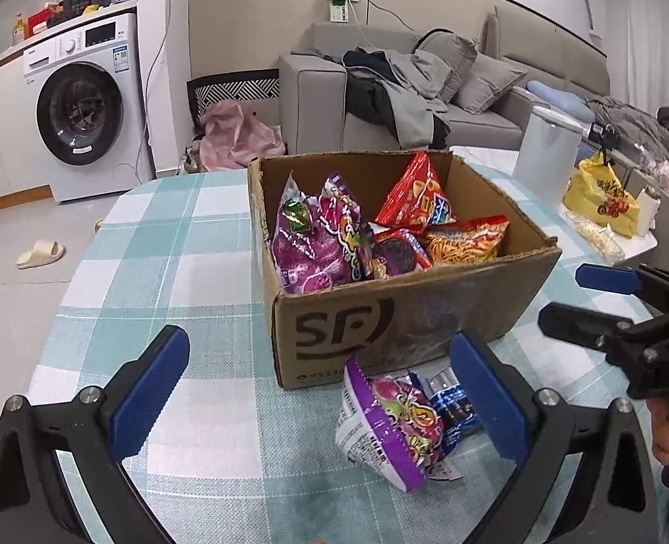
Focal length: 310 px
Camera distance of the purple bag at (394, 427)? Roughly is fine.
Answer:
It's about 17 centimeters away.
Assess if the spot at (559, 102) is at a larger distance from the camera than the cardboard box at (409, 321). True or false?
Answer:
true
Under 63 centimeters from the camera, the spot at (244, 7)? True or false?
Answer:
false
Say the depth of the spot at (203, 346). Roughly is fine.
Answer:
It's roughly 29 centimeters from the lens.
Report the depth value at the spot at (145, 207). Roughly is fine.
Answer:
46 centimeters, roughly.
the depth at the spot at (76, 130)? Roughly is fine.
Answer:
The spot at (76, 130) sits about 122 centimeters away.
